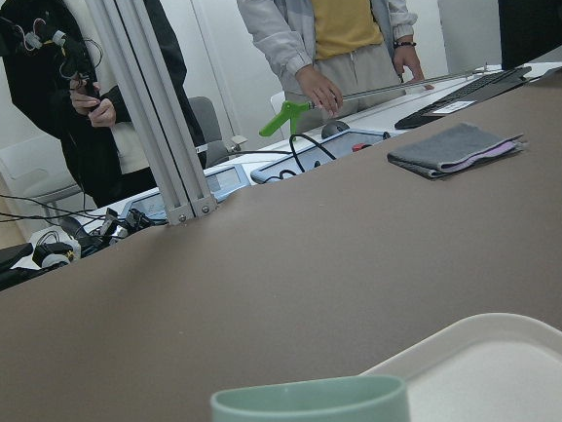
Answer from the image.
- Are the camera and the surface at (524, 242) separated by more than 30 cm?
- Yes.
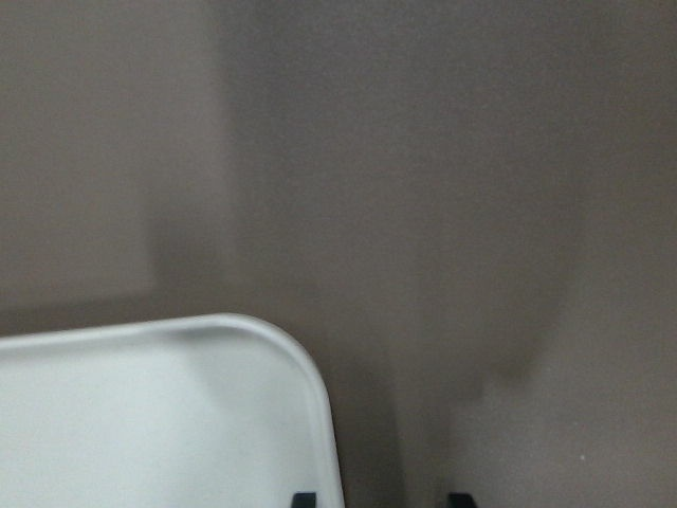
- Are the camera and the surface at (526, 186) separated by more than 20 cm?
- No.
